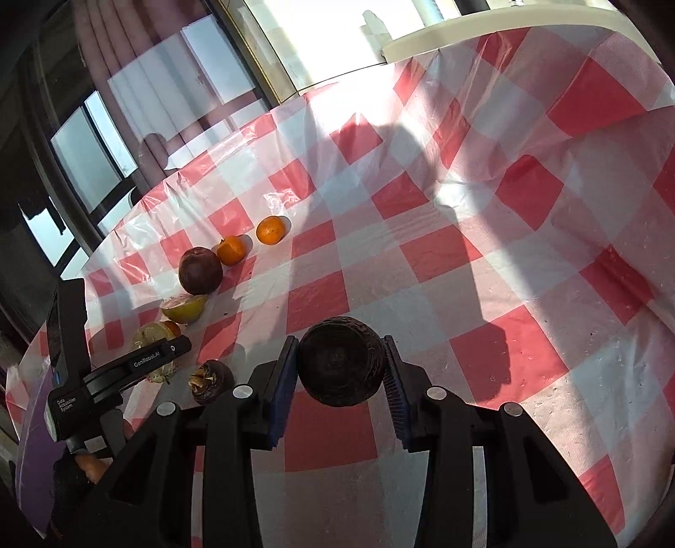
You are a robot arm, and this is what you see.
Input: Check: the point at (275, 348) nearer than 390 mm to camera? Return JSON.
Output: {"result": true}
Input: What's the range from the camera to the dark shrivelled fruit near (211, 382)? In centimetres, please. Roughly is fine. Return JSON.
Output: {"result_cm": 17}
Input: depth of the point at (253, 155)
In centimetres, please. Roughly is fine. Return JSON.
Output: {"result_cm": 32}
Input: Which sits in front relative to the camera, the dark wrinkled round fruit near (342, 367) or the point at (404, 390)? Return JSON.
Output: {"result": "point at (404, 390)"}
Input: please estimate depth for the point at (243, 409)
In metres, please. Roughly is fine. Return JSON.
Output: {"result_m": 0.07}
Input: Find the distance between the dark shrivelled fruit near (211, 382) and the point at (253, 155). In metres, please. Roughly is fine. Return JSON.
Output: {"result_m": 0.29}
